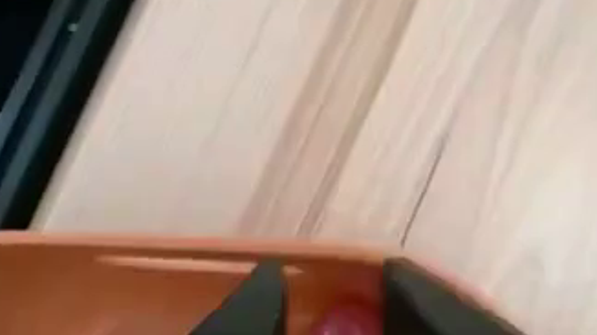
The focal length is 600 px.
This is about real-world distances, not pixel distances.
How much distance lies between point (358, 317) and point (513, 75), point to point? 0.092 m.
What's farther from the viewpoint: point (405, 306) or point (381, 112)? Point (381, 112).
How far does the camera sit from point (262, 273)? 0.096 m.
